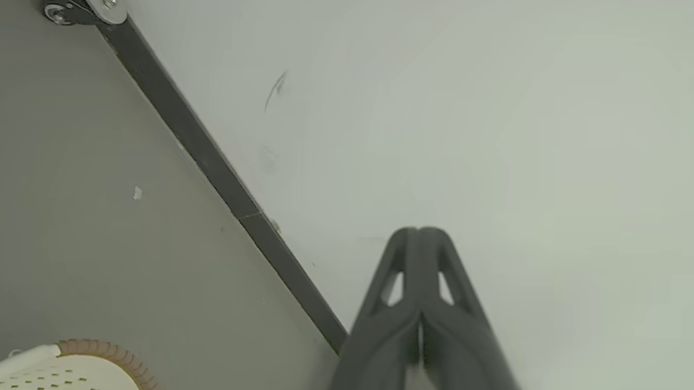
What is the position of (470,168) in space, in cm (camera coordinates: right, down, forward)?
(16.1, -3.4, 61.6)

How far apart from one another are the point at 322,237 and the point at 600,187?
15.85 inches

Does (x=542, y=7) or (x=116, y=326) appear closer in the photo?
(x=542, y=7)

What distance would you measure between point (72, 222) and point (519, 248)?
21.32 inches

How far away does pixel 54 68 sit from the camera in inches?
22.60

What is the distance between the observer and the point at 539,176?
0.595 m

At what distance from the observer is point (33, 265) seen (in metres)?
0.506

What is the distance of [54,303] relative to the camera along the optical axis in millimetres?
515

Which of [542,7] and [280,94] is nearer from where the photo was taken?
[542,7]

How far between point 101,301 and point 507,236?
49.4 cm

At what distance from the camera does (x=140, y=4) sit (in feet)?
2.000

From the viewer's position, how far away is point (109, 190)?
23.58 inches

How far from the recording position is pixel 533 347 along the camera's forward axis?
0.765 meters

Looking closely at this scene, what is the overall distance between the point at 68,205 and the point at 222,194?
0.732 ft

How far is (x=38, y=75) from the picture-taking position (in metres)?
0.557

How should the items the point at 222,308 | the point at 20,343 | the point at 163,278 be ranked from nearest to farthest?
the point at 20,343 → the point at 163,278 → the point at 222,308

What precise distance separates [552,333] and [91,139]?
0.690 metres

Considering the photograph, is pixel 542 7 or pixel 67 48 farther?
pixel 67 48

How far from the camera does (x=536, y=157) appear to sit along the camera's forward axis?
1.908 ft

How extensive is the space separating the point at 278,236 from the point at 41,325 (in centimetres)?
33.2

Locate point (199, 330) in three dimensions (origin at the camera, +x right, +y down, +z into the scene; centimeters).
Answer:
(-18.3, 17.2, 65.9)

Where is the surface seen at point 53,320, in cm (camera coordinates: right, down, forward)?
(-27.7, 11.9, 51.0)

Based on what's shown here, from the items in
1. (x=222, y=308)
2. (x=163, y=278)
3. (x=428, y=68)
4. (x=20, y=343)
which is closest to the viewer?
(x=20, y=343)
